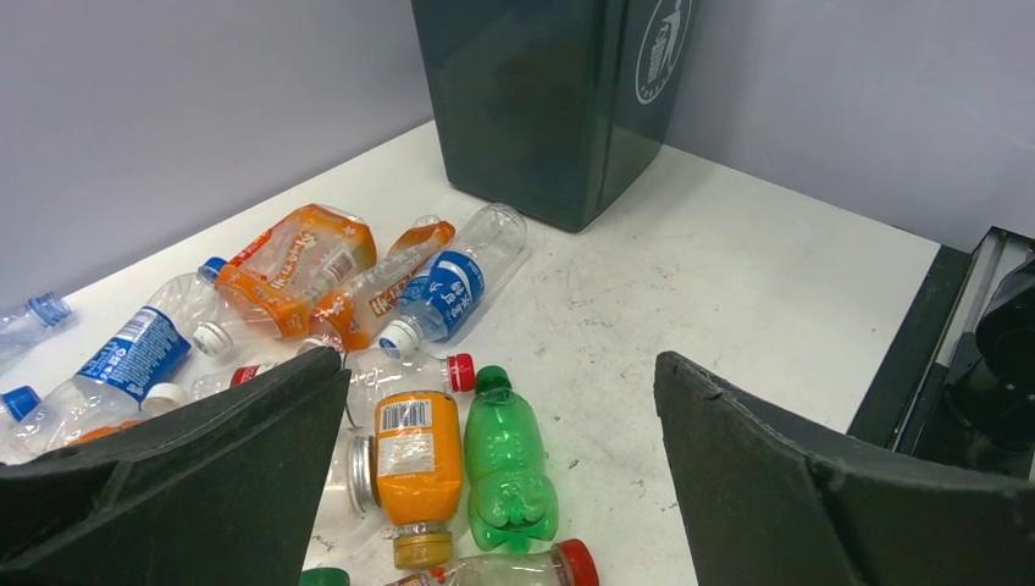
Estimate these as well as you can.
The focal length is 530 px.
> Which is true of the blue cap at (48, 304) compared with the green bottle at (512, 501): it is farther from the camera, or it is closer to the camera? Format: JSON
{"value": "farther"}
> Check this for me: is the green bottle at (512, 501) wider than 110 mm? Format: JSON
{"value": false}
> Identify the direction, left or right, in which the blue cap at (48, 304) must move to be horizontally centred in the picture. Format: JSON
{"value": "right"}
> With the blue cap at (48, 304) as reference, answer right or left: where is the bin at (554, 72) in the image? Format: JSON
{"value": "right"}
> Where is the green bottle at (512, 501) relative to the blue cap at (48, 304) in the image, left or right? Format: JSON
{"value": "right"}
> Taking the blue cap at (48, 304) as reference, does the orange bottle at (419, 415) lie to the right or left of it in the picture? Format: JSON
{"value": "right"}
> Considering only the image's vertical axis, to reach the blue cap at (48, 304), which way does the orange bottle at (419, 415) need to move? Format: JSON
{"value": "up"}
